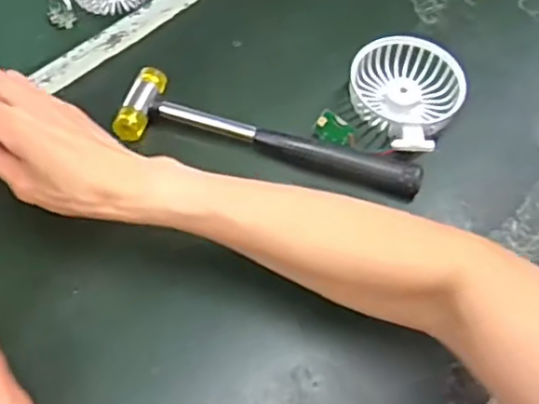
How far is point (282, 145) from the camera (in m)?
0.492
